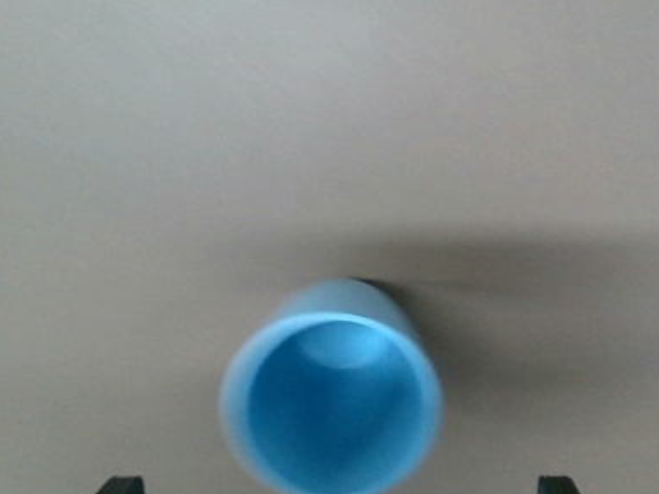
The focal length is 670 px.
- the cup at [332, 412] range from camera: 32.8 cm.
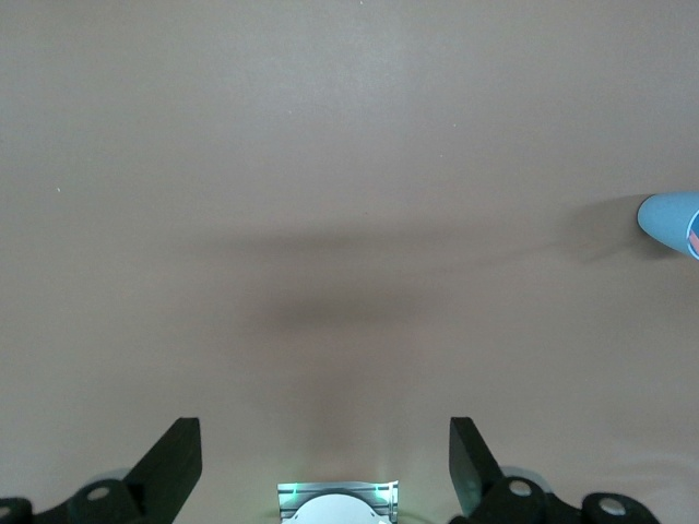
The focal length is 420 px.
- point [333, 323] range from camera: 59.5 cm.
